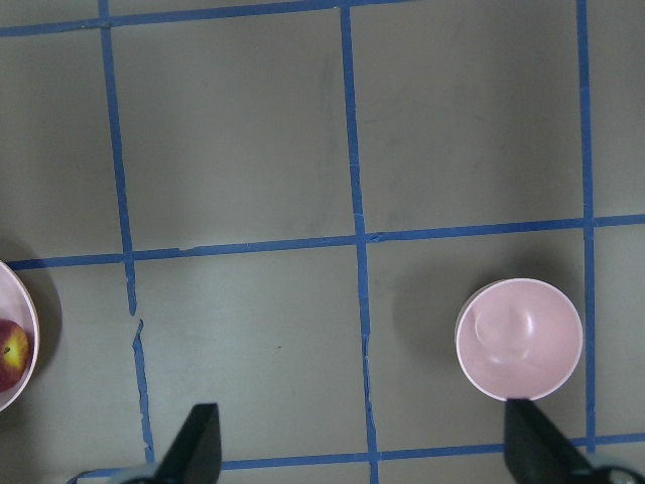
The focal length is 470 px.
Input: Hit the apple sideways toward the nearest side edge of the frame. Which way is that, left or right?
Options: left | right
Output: left
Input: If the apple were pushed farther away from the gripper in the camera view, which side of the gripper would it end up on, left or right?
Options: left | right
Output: left
